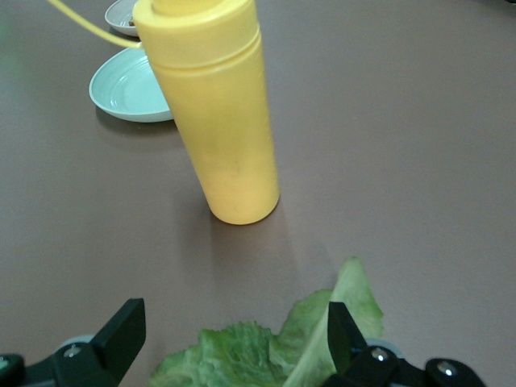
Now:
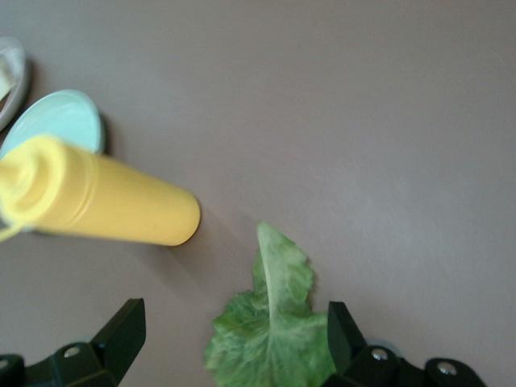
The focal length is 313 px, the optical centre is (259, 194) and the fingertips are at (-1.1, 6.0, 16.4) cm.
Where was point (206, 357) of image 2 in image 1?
[161, 368]
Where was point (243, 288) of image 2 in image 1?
[264, 321]
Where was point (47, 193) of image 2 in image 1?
[205, 12]
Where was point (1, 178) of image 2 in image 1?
out of view
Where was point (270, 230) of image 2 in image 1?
[359, 276]
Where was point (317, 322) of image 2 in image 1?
out of view
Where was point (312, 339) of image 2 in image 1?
out of view
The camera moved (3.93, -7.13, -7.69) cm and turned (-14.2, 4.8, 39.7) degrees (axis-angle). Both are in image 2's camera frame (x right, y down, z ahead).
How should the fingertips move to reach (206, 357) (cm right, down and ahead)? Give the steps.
Match in image 1: (161, 368)
Lens distortion: small
With the camera's turn undone = (161, 368) rotated by (14.2, -4.8, -39.7) degrees = (244, 311)
Shift in y = 311 - 357 = -46 px
Pixels from centre = 311 - 194 = 117 px
Depth = (focal length * move down - pixels from centre * move ahead) / shift = (313 * (-7.13) - 117 * (-7.69)) / (-46) = (-2231.69 - (-899.73)) / (-46) = -1331.96 / (-46) = 29.0 cm
Right of the camera ≈ -5.0 cm
Down from the camera ≈ 15.3 cm
From the fingertips = (right, down, depth) - fingertips = (-5.0, 15.3, 29.0) - (-1.1, 6.0, 16.4) = (-3.9, 9.3, 12.6) cm
Between the fingers? no
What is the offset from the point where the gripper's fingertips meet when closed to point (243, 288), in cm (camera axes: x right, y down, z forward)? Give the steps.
Match in image 1: (264, 321)
Lens distortion: small
With the camera's turn undone = (264, 321) rotated by (14.2, -4.8, -39.7) degrees = (290, 221)
Shift in y = 221 - 288 = -67 px
Pixels from centre = 221 - 194 = 27 px
Depth = (focal length * move down - pixels from centre * move ahead) / shift = (313 * (-7.13) - 27 * (-7.69)) / (-67) = (-2231.69 - (-207.63)) / (-67) = -2024.06 / (-67) = 30.2 cm
Right of the camera = (x - centre x) * depth / focal length = (243 - 259) * 30.2 / 313 = -1.5 cm
Down from the camera = (y - centre y) * depth / focal length = (288 - 194) * 30.2 / 313 = 9.1 cm
From the fingertips = (right, down, depth) - fingertips = (-1.5, 9.1, 30.2) - (-1.1, 6.0, 16.4) = (-0.4, 3.1, 13.8) cm
Between the fingers? no
